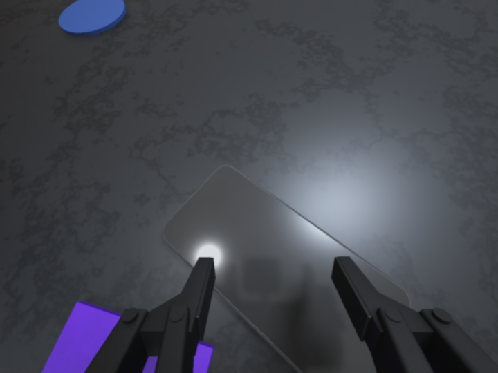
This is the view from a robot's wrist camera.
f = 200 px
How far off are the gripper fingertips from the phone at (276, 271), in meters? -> 0.036 m
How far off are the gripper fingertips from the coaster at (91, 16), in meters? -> 0.371 m
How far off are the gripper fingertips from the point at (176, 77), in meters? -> 0.212 m
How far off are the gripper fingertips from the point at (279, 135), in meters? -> 0.118 m
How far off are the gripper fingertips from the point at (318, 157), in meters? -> 0.105 m
